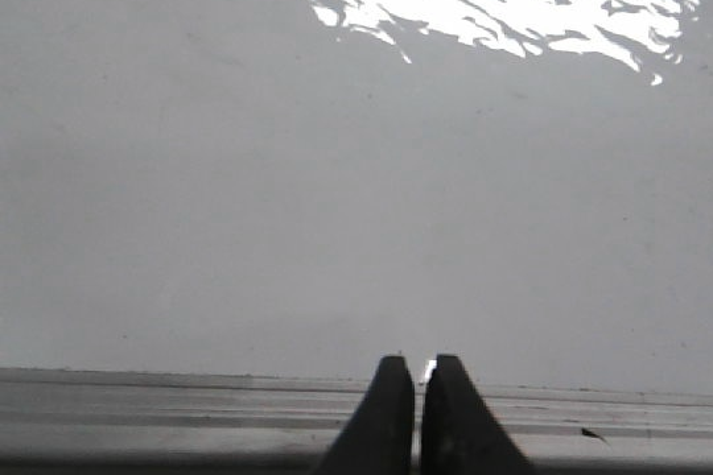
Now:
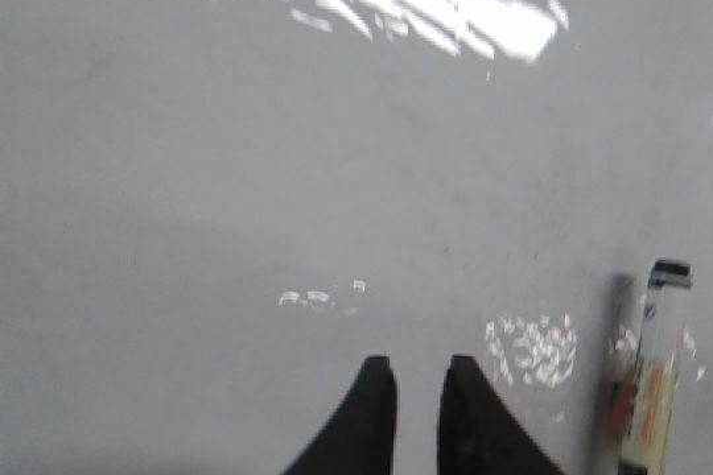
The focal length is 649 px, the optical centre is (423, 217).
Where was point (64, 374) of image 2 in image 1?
[310, 236]
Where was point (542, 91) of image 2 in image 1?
out of view
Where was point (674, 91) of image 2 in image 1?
out of view
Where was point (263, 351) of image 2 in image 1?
[507, 204]
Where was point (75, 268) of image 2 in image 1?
[306, 125]
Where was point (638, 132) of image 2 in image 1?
out of view
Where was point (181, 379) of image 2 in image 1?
[427, 238]
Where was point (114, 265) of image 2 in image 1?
[342, 120]
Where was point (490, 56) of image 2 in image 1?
out of view
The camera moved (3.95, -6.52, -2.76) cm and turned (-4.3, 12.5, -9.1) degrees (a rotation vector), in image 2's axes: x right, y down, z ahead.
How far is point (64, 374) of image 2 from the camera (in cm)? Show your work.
Match in image 1: (310, 236)
Lens distortion: small
Without the rotation = (310, 236) rotated by (4.3, -12.5, 9.1) degrees = (158, 156)
Shift in y = 156 − 374 = -218 px
Pixels from centre = 156 − 217 = -61 px
Depth = (focal length × move down − pixels from centre × move ahead) / shift = (649 × (-6.52) − (-61) × (-2.76)) / (-218) = (-4231.48 − 168.36) / (-218) = -4399.84 / (-218) = 20.2 cm
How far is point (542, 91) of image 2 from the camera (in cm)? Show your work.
Match in image 1: out of view, so can't triangulate
Depth by eye ≈ 27.4 cm
